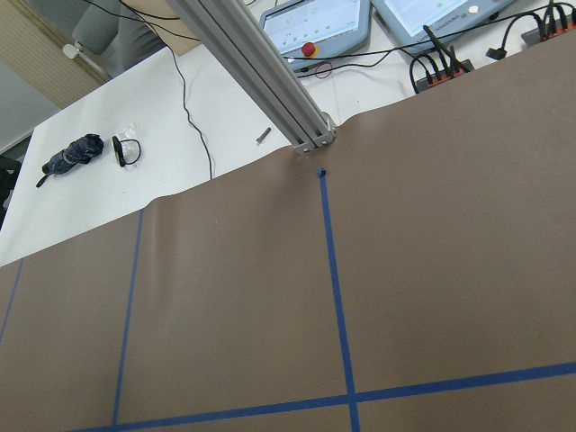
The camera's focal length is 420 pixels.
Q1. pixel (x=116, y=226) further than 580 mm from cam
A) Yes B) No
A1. A

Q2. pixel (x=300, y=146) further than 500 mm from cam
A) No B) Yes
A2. B

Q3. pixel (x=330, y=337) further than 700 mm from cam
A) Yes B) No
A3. B

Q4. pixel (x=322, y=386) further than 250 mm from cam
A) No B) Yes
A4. B

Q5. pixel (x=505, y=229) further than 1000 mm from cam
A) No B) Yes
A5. A

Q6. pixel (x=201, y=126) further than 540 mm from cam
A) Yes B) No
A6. A

